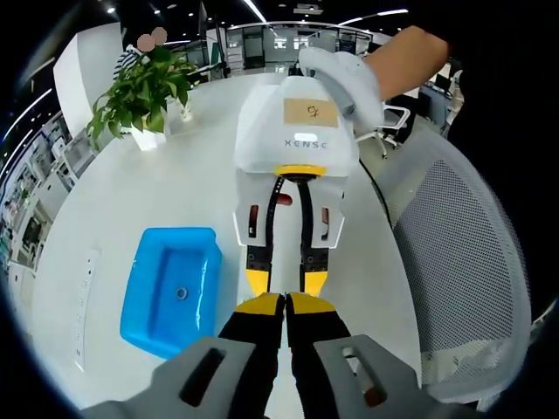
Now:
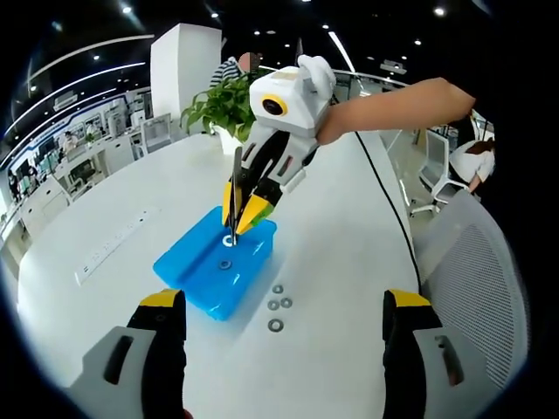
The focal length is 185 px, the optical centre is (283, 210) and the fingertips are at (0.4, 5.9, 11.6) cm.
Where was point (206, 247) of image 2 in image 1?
[156, 281]
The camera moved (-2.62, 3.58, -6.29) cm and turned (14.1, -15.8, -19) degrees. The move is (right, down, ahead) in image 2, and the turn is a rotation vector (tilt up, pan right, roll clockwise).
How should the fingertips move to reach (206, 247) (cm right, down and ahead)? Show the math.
Match in image 1: (156, 281)
Lens distortion: significant, but it mostly cancels in the depth
With the camera's turn undone = (156, 281) rotated by (-14.1, 15.8, 19) degrees = (191, 286)
Disparity in y = 286 - 247 = 39 px
Pixels from centre = 286 - 210 = 76 px
Depth = (focal length × move down - pixels from centre × move ahead) / disparity = (185 × 3.58 - 76 × (-6.29)) / 39 = (662.3 - (-478.04)) / 39 = 1140.34 / 39 = 29.2 cm
Right of the camera ≈ -13.0 cm
Down from the camera ≈ 6.3 cm
Offset = (right, down, depth) - fingertips = (-13.0, 6.3, 29.2) - (0.4, 5.9, 11.6) = (-13.4, 0.4, 17.6) cm
If I closed now, would that point be between the fingertips? no
